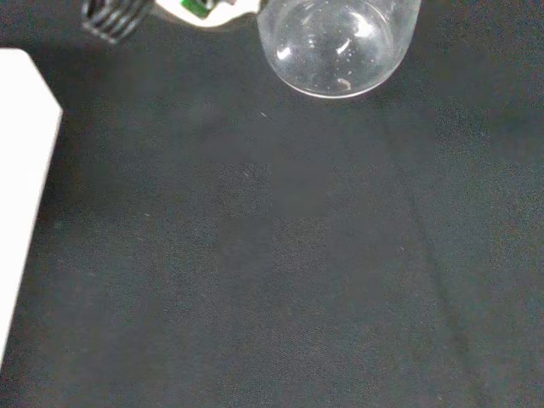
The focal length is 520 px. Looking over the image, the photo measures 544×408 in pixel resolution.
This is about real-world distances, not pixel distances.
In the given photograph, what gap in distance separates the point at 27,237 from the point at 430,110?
0.796 feet

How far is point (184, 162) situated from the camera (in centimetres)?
30.2

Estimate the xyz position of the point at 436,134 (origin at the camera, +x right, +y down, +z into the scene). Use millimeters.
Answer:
(98, -43, 317)

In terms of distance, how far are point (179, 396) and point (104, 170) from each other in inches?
5.22

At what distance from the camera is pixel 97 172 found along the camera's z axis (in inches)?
11.71

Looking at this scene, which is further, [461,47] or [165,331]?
[461,47]

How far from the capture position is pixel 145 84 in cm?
32.6

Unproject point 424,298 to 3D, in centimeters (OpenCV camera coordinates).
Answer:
(7.8, 4.9, 27.1)

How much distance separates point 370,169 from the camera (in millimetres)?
305

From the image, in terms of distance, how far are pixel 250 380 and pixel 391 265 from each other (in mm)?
95

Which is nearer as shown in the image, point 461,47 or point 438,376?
point 438,376

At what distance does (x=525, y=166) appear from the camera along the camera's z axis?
1.014 ft

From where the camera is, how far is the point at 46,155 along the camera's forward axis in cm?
28.5

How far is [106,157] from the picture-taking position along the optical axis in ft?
0.99

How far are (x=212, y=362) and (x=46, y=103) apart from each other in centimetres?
16.5

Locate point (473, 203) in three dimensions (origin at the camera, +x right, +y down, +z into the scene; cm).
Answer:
(11.3, -0.1, 29.7)

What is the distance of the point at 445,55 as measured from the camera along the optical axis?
34.5 centimetres

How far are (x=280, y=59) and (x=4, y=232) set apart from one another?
178 millimetres

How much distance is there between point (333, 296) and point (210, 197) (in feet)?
0.29

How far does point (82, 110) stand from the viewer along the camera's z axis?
316 millimetres
